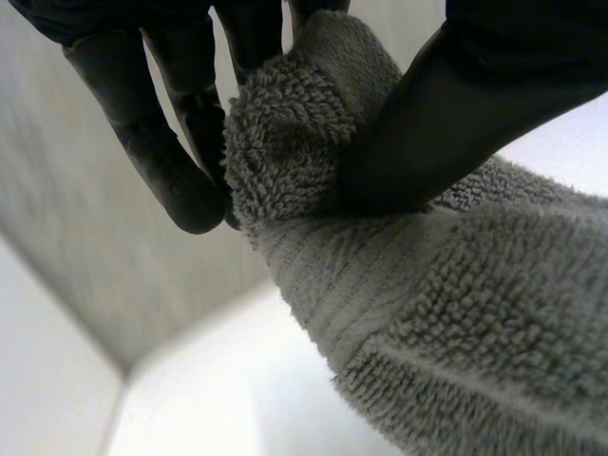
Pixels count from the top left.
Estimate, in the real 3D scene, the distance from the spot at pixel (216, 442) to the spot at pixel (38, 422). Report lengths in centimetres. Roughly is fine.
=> 21
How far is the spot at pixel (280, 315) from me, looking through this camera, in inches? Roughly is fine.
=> 22
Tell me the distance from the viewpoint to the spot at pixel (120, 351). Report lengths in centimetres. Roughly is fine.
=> 62
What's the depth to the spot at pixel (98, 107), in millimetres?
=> 536
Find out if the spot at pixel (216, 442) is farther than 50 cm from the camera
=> No.
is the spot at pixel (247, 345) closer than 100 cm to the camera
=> Yes.
